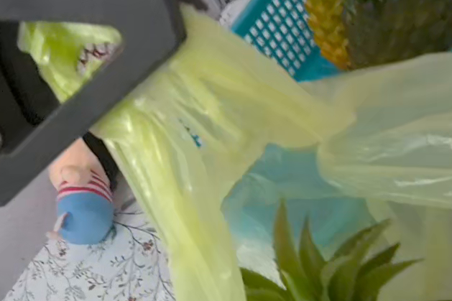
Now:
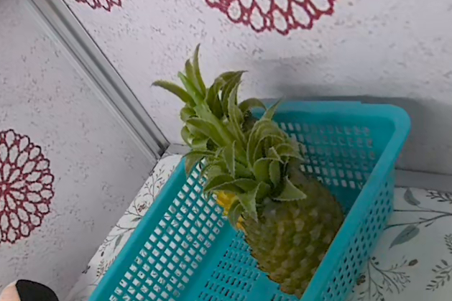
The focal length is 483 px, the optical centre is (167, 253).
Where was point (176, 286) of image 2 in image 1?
hidden
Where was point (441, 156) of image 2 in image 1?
out of view
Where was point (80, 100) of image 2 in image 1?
out of view
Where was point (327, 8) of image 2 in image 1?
out of view
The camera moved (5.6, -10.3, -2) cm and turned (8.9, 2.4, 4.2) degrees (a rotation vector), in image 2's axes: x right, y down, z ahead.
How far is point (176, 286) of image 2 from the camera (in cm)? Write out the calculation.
In image 1: hidden, so can't triangulate
Estimated depth ≈ 62.1 cm
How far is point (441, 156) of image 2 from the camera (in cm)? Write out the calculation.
In image 1: out of view, so can't triangulate
Estimated depth ≈ 52.3 cm
